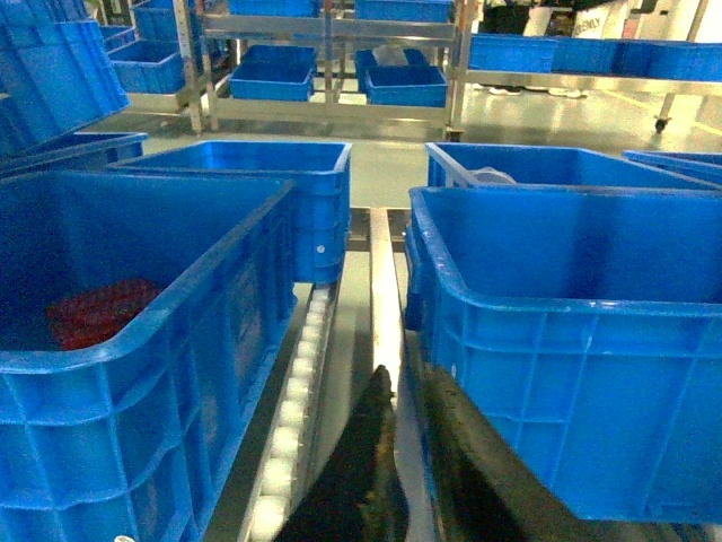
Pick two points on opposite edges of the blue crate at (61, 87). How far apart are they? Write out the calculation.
True size ≈ 18.6 cm
Edge pixels: (57, 25), (64, 134)
Size in the image = sqrt((64 - 57)^2 + (134 - 25)^2) = 109 px
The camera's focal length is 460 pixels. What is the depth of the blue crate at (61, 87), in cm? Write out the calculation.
Distance = focal length * true size / size in the image = 460 * 18.6 / 109 = 78.5 cm
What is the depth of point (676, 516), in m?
0.30
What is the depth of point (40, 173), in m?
0.55
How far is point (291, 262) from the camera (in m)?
0.64
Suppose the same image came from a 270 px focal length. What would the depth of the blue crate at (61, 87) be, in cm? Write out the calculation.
Distance = focal length * true size / size in the image = 270 * 18.6 / 109 = 46.1 cm
